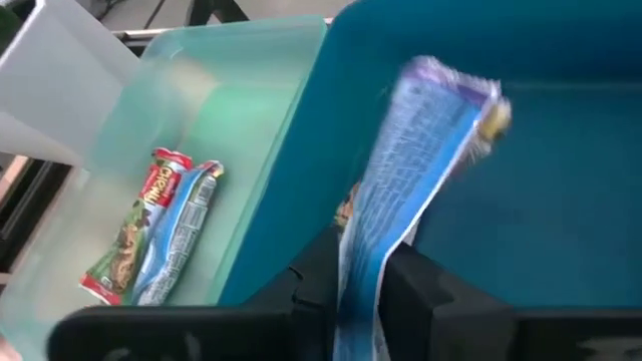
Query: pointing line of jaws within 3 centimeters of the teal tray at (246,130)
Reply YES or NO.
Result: NO
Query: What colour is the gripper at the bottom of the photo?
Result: The gripper is black.
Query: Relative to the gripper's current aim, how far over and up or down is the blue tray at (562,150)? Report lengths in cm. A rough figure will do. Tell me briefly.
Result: The move is 11 centimeters right and 1 centimeter up.
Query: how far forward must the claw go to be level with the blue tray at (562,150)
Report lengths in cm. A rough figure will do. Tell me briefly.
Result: Still 7 centimeters.
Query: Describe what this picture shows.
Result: A black gripper holds a wrapped snack bar over a dark teal-blue bin, next to a pale green bin with two more wrapped bars in it.
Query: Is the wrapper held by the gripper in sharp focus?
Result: No, the held wrapper looks blurry, especially towards its top end.
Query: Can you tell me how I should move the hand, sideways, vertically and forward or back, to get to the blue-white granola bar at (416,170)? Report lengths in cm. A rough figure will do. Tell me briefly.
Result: Roughly 1 centimeter right, 3 centimeters up and 2 centimeters back.
